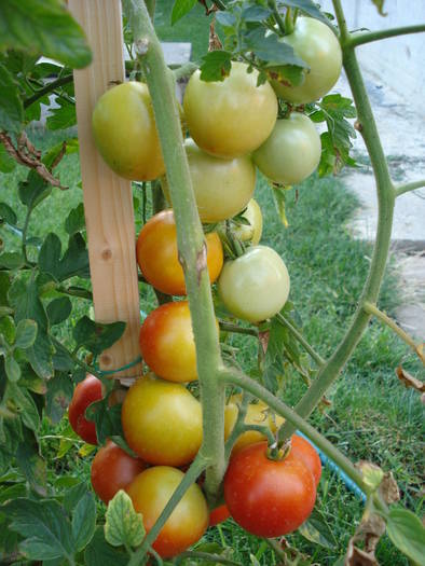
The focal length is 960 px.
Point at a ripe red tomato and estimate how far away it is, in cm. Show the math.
Position in the image: (269, 492)
Edges: (229, 464), (306, 518)
Span in the image = √((306 − 229)² + (518 − 464)²) = 94 px
Actual span ≈ 7.0 cm
Distance = focal length × actual span ÷ span in the image = 960 × 7.0 ÷ 94 = 71.5 cm
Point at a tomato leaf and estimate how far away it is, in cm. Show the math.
Position in the image: (123, 522)
Edges: (118, 492), (128, 546)
Span in the image = √((128 − 118)² + (546 − 492)²) = 55 px
Actual span ≈ 3.6 cm
Distance = focal length × actual span ÷ span in the image = 960 × 3.6 ÷ 55 = 62.8 cm
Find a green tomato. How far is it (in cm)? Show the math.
Position in the image: (230, 112)
Edges: (186, 118), (276, 107)
Span in the image = √((276 − 186)² + (118 − 107)²) = 91 px
Actual span ≈ 6.0 cm
Distance = focal length × actual span ÷ span in the image = 960 × 6.0 ÷ 91 = 63.3 cm
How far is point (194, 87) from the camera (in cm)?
64.1
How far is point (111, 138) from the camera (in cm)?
65.0
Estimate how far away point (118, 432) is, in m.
0.756
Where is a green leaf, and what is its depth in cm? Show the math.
Position in the image: (41, 528)
Edges: (13, 500), (68, 555)
Span in the image = √((68 − 13)² + (555 − 500)²) = 78 px
Actual span ≈ 5.3 cm
Distance = focal length × actual span ÷ span in the image = 960 × 5.3 ÷ 78 = 65.2 cm
